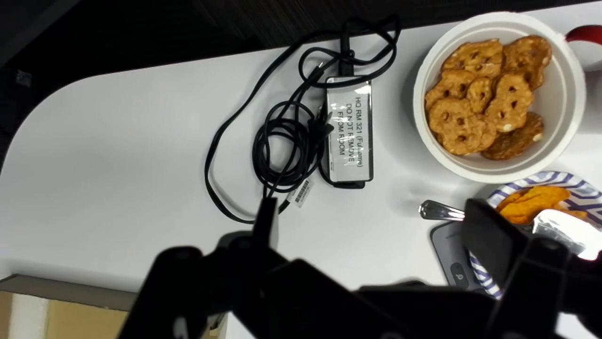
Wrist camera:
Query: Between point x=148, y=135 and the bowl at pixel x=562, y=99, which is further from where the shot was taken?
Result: Point x=148, y=135
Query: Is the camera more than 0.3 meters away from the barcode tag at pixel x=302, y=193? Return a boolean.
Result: True
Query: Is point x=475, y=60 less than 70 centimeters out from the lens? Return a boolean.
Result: True
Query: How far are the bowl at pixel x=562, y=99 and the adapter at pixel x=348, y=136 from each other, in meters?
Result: 0.203 meters
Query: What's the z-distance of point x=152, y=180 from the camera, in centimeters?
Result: 39.5 centimeters
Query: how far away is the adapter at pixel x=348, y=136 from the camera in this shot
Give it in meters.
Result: 0.351 meters
